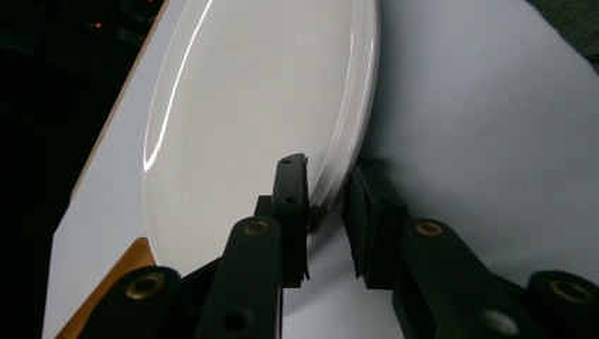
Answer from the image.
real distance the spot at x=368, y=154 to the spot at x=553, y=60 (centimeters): 5.5
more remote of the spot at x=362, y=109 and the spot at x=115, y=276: spot at x=115, y=276
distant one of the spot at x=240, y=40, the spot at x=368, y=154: spot at x=240, y=40
